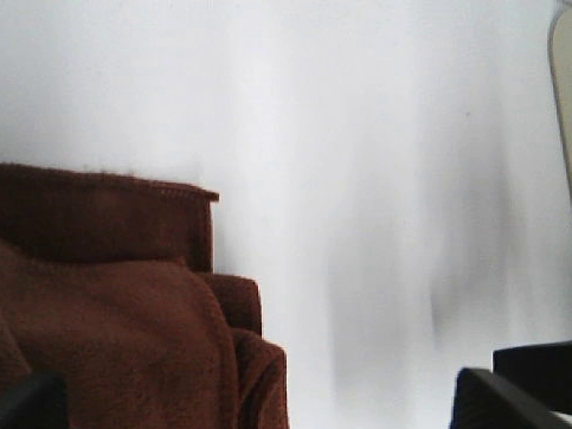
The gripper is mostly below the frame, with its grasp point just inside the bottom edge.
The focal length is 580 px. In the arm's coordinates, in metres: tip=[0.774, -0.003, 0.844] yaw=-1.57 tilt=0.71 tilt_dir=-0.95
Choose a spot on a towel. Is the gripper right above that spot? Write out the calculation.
Towel: pixel (97, 357)
Spot straight below the gripper: (135, 370)
Error right in the picture ≈ -0.011 m
Error up in the picture ≈ 0.005 m
Picture right, in the arm's axes = (cos(yaw), sin(yaw)) = (cos(-1.57), sin(-1.57)) = (0.001, -1.000)
Picture up, in the arm's axes = (-sin(yaw), cos(yaw)) = (1.000, 0.001)
Move = error right × picture right + error up × picture up = -0.011 × (0.001, -1.000) + 0.005 × (1.000, 0.001) = (0.005, 0.011) m
Target = tip + move = (0.774, -0.003) + (0.005, 0.011) = (0.779, 0.008) m
Length of the move = √(0.005² + 0.011²) = 0.012 m
Lined up (within 0.02 m)? 0.012 < 0.02, so yes
